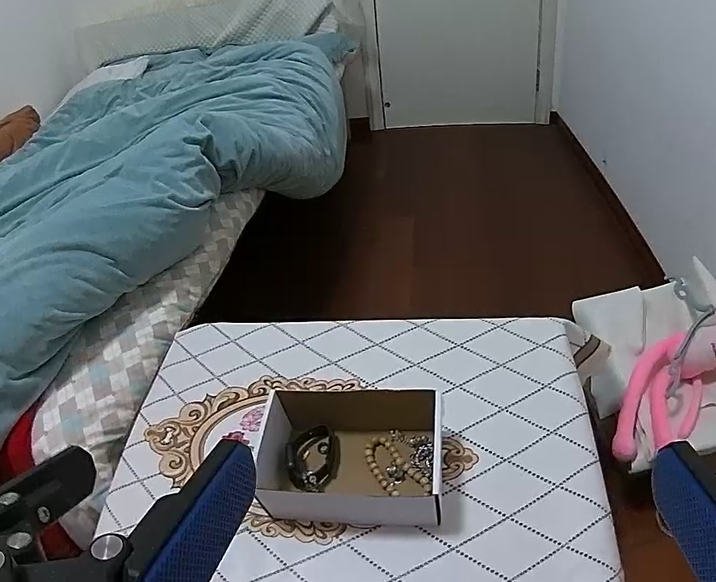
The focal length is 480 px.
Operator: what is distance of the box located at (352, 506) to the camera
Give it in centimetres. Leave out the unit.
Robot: 40.8
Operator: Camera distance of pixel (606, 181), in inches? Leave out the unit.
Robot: 62.6
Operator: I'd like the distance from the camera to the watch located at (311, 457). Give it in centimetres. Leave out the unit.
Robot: 50.6
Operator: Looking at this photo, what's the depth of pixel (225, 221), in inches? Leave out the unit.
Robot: 38.5
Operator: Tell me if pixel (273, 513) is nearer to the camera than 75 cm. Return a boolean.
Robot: true
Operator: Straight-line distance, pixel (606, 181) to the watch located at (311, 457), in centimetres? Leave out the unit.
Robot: 157.5
